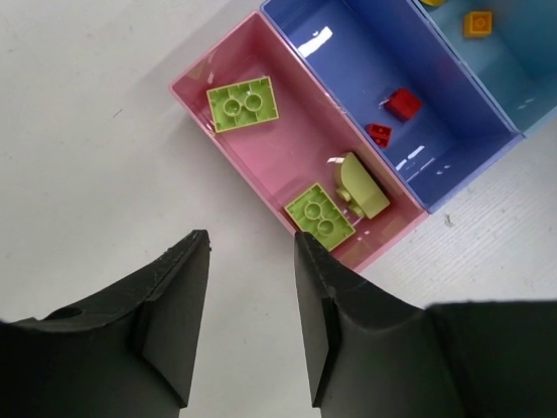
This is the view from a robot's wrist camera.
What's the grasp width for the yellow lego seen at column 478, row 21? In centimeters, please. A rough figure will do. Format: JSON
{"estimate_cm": 2}
